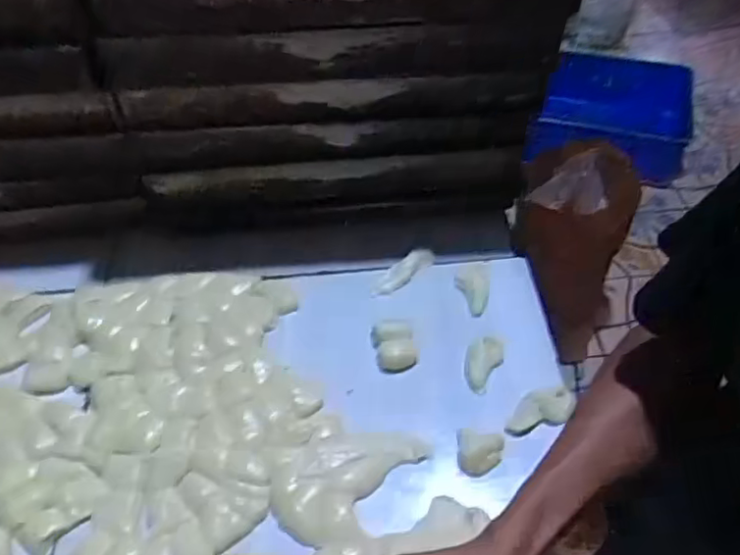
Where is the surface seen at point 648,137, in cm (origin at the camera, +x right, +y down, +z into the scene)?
(94.0, -47.2, 212.1)

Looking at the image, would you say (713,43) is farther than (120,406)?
Yes

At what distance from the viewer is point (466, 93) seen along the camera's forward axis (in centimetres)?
67.3

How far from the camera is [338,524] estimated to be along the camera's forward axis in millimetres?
565

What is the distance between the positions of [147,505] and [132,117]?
1.305 ft

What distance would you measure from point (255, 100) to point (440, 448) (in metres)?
0.403

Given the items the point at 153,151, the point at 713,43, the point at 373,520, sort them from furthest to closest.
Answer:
the point at 713,43
the point at 153,151
the point at 373,520

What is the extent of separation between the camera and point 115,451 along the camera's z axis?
618mm

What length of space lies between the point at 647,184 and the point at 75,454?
1905mm

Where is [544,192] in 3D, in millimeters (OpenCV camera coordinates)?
(420, -205, 1513)

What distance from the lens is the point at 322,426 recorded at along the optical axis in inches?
24.67

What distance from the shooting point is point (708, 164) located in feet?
6.944

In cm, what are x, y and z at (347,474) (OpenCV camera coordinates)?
(-2.1, 18.6, 59.3)

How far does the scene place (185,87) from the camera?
63.9cm

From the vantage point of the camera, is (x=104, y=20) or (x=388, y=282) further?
(x=388, y=282)

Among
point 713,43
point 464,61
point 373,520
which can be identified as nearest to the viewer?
point 373,520

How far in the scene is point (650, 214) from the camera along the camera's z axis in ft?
6.507

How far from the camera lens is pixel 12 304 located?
0.745 metres

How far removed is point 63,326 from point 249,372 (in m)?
0.236

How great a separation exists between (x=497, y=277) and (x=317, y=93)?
0.295 m

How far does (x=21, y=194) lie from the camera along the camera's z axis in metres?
0.757

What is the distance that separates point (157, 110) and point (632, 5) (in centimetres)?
246.3

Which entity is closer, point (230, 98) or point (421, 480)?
point (421, 480)
